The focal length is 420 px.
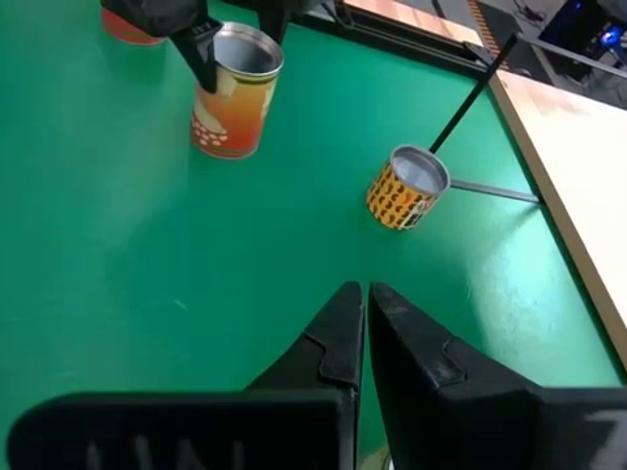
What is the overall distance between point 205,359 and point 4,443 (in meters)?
0.11

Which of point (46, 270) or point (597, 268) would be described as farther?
point (46, 270)

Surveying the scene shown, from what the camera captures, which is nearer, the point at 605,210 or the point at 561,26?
the point at 605,210

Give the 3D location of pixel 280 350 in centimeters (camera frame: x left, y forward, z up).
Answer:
(2.4, 31.4, -8.5)

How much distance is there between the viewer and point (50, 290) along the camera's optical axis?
288mm

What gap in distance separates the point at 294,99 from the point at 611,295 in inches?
14.86

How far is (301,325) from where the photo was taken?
331mm

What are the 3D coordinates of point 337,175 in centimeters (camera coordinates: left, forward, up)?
(-2.6, 44.6, 6.2)

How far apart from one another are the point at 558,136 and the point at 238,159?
0.933 ft

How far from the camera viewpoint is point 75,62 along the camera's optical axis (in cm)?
42.0

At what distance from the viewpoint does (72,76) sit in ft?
1.33

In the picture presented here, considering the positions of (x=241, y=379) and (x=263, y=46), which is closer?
(x=241, y=379)

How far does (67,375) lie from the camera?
0.861 ft

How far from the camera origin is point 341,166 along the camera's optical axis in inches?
17.97

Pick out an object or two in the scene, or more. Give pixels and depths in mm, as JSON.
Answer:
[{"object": "yellow patterned can", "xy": [408, 187], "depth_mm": 382}]

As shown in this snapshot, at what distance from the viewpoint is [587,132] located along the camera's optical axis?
0.36 m

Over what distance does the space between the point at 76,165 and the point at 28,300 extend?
12.3cm

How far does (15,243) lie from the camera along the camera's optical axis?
0.30 meters
